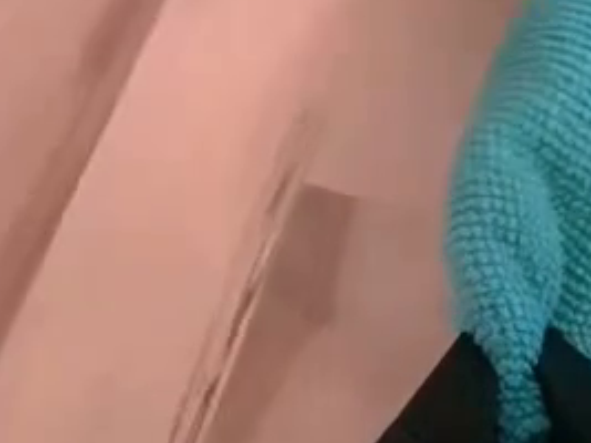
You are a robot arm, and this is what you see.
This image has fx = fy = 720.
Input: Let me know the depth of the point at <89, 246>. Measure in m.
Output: In camera coordinates, the point at <89, 246> has a depth of 0.15 m.
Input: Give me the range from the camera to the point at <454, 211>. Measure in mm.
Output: Measured from the camera, the point at <454, 211> is 110 mm away.
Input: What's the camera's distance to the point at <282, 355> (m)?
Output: In this image, the depth of the point at <282, 355> is roughly 0.13 m.
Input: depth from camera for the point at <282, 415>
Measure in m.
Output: Along the camera's viewing axis, the point at <282, 415> is 0.13 m out.
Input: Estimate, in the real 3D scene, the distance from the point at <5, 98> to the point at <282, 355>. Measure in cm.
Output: The straight-line distance between the point at <5, 98> and the point at <282, 355> is 8 cm.
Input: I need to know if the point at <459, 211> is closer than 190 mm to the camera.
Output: yes
